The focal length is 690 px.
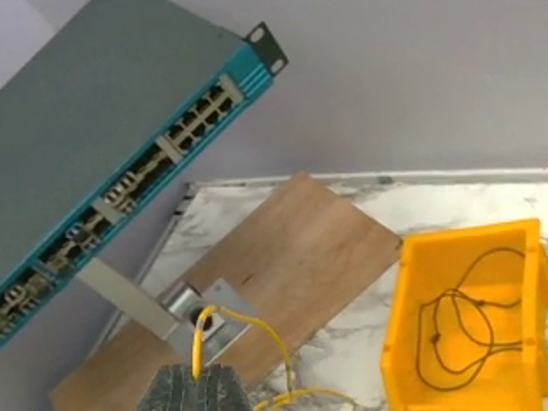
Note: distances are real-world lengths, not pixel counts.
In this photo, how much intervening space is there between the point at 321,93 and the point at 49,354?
486 millimetres

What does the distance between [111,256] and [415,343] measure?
50.2 cm

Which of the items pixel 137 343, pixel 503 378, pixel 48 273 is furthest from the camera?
pixel 137 343

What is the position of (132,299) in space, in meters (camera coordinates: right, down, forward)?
(-0.149, 0.099, 0.709)

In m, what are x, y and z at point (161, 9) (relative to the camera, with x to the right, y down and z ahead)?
(-0.101, -0.173, 0.630)

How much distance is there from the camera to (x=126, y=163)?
0.514 meters

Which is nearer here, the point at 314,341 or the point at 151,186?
the point at 151,186

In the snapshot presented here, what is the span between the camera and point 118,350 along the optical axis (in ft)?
2.775

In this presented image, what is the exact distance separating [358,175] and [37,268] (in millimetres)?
467

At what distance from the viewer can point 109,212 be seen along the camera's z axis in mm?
524

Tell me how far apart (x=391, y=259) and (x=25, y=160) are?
15.00 inches

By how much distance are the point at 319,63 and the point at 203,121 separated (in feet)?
0.874

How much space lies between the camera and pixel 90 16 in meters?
0.709

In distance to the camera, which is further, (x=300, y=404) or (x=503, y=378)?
(x=300, y=404)

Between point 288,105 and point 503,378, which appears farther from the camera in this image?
point 288,105

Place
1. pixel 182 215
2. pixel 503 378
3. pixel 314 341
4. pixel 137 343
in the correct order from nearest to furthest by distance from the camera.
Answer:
pixel 503 378 → pixel 314 341 → pixel 137 343 → pixel 182 215

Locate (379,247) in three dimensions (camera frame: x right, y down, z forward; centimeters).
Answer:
(11.2, 4.7, 75.2)

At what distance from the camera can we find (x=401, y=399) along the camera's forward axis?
0.563m

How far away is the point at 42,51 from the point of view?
71.8cm

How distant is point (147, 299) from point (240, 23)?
314 millimetres

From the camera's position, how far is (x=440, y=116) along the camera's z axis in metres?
0.749

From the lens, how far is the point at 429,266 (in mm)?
640

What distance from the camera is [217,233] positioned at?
933 millimetres
